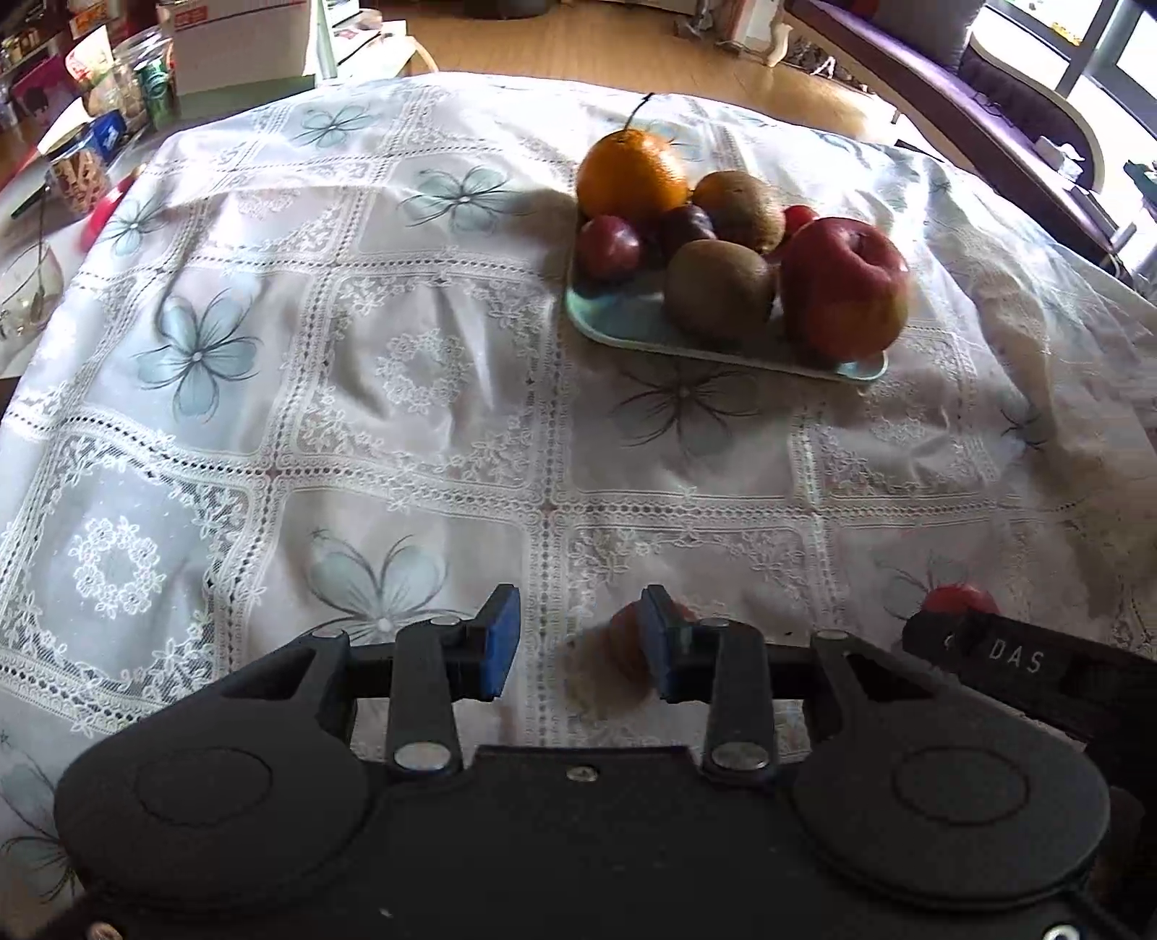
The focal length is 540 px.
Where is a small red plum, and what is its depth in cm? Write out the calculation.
Pixel: (607, 245)
Opposite edges: (575, 249), (643, 249)
Apparent size = 643 - 575 = 68 px
Physical size ~ 3.6 cm
Distance = focal length * physical size / apparent size = 540 * 3.6 / 68 = 28.6 cm
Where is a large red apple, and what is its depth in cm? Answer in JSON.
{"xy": [842, 288], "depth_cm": 23.2}
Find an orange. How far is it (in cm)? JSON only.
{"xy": [633, 173], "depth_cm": 26.7}
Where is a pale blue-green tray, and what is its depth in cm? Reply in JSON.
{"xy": [621, 322], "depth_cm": 27.2}
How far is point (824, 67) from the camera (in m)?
1.666
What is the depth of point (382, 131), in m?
0.337
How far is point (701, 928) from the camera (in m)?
0.035
